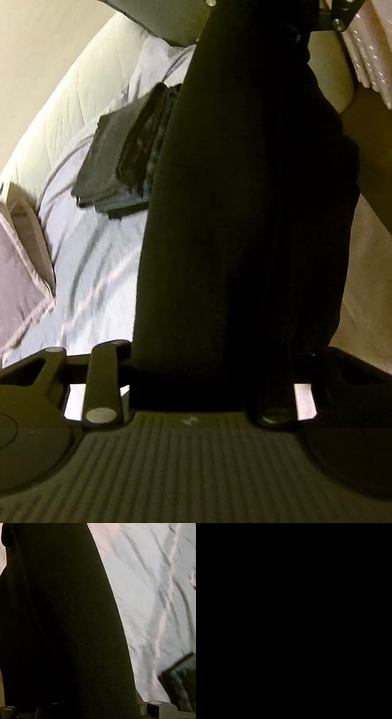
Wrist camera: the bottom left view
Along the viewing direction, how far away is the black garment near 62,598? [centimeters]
The depth is 8.7 cm.

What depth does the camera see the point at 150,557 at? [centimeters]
79.7 cm from the camera.

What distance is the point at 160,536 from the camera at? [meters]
The point at 160,536 sits about 0.935 m away.

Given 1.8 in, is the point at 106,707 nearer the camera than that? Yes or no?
no

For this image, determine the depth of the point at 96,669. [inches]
I'd estimate 3.2 in.

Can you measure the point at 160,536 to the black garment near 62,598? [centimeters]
My estimate is 97.1 cm.

